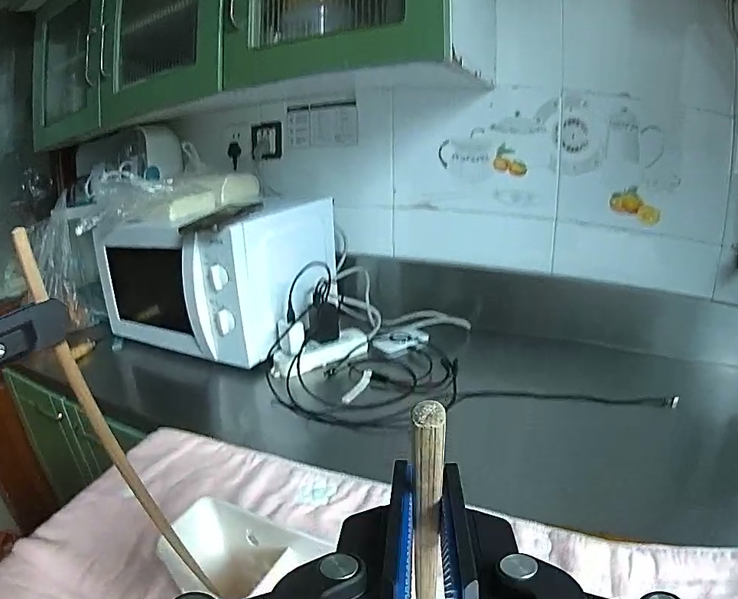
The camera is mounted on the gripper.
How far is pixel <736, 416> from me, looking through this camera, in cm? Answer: Its depth is about 56.4 cm.
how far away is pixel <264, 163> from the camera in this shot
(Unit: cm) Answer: About 106.6 cm.
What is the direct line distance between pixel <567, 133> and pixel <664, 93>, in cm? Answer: Approximately 20.4 cm.
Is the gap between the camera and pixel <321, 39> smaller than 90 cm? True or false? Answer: true
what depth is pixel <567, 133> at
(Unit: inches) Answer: Estimated at 30.5 in.
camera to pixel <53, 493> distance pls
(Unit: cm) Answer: I'd say 110.2 cm.
